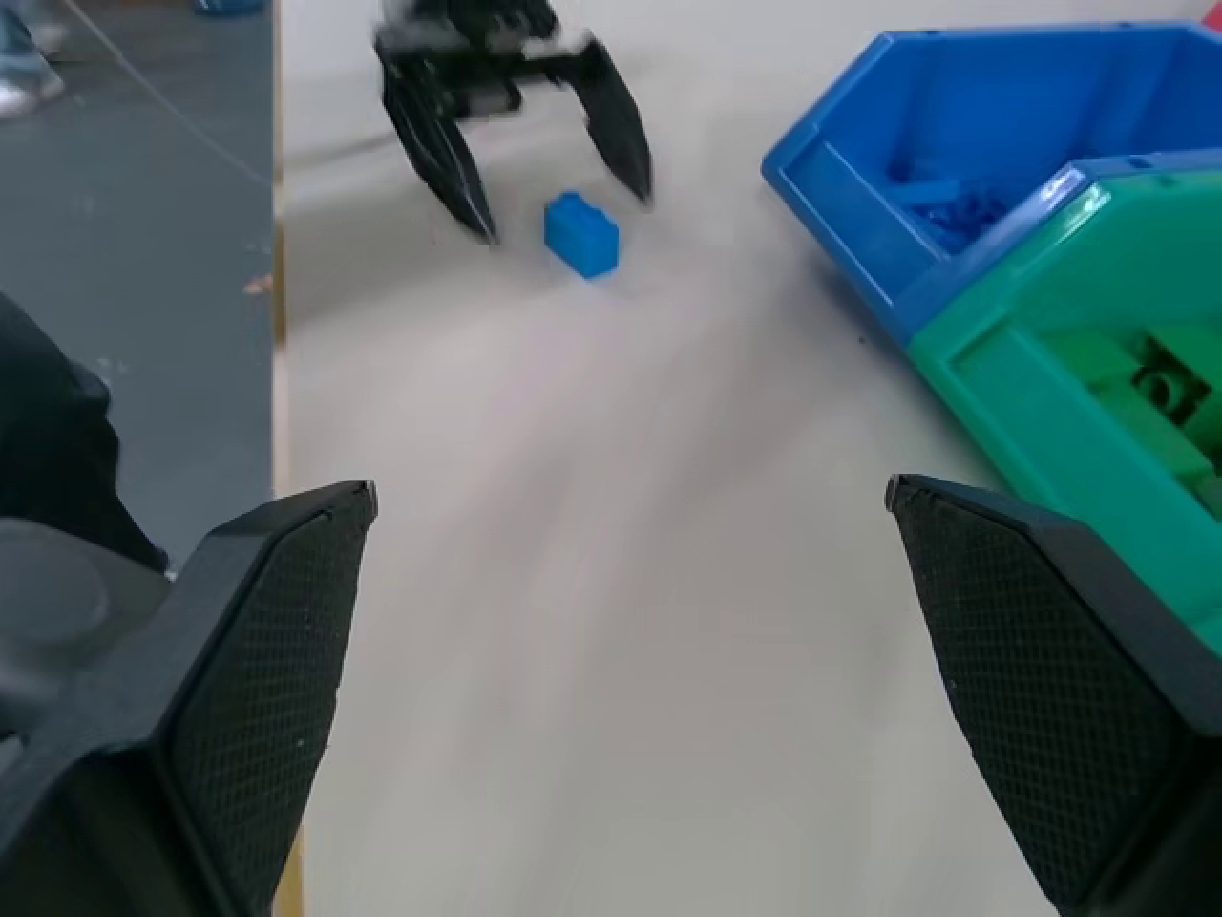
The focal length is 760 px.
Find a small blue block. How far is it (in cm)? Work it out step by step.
Location: (583, 237)
Edge pixels: (547, 207), (616, 264)
Span in pixels = sqrt((616 - 547)^2 + (264 - 207)^2) = 89 px
Actual span ≈ 3.4 cm
Distance = focal length * actual span / span in pixels = 760 * 3.4 / 89 = 29.0 cm
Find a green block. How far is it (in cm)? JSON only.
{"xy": [1072, 469], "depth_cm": 18.9}
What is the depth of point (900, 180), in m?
0.311
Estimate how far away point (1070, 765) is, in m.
0.067
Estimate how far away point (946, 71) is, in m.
0.287
